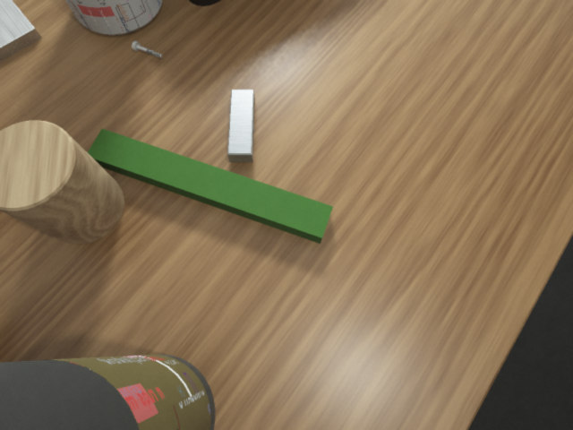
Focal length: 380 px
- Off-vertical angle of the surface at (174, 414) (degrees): 0°
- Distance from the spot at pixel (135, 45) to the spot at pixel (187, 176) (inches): 5.1in
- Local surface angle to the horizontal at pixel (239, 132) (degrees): 0°
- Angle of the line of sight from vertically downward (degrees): 19°
